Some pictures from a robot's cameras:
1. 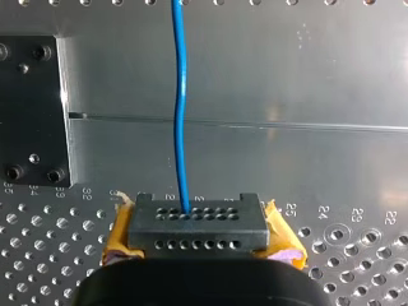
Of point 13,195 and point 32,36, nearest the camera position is point 32,36.
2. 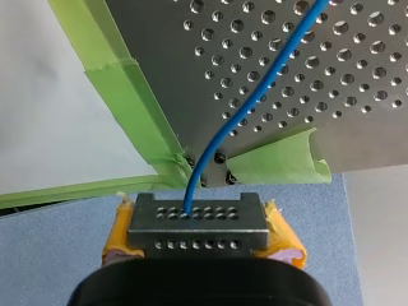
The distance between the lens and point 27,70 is 30.6 cm.
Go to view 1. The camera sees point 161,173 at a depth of 25.5 cm.
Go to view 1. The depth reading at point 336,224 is 24.8 cm.
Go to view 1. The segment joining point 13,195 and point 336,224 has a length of 22.5 cm.
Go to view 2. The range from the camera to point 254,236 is 10.7 cm.
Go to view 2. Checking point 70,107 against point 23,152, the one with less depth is point 70,107.
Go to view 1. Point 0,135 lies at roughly 26.0 cm from the camera.
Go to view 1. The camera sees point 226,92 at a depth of 23.4 cm.
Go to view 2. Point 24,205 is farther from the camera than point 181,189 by 7.4 cm.
